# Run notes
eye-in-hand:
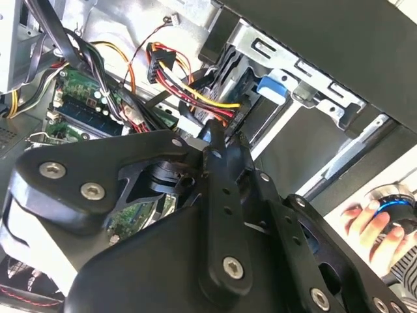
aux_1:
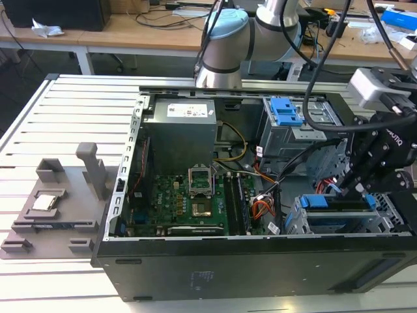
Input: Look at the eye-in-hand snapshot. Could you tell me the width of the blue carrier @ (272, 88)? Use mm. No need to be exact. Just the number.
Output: 11
